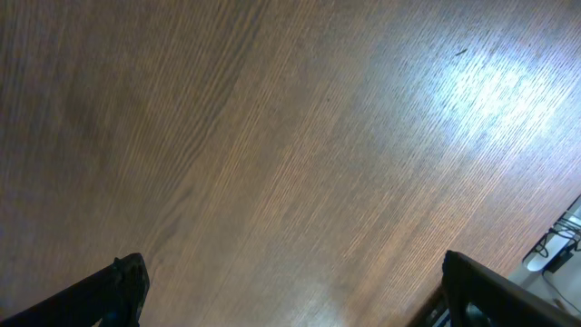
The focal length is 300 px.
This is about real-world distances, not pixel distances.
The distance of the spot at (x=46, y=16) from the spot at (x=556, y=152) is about 19.3 in.
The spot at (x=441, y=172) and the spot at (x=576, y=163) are 5.6 in apart.
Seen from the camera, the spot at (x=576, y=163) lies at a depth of 11.9 in.
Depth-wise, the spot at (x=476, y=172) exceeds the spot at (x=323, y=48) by 1.8 in.
